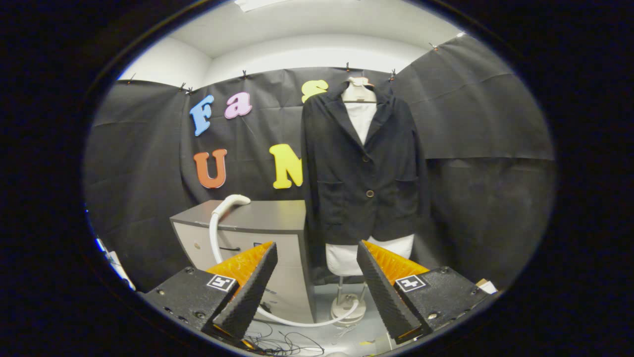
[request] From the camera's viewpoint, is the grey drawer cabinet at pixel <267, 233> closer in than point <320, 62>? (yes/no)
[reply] Yes
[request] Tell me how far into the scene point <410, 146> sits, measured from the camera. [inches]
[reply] 19.9 in
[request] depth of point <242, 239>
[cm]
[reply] 43.2 cm
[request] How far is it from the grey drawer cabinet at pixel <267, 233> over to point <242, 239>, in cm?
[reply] 10.1 cm
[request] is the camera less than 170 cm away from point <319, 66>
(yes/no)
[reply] Yes
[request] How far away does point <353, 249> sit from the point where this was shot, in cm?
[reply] 50.3 cm
